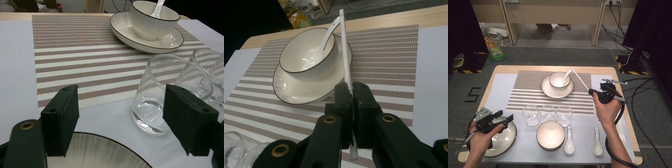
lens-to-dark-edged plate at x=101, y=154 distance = 0.15 m.
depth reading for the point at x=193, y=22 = 0.57 m.
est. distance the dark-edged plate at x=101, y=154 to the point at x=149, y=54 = 0.26 m.
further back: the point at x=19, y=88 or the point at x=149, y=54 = The point at x=149, y=54.
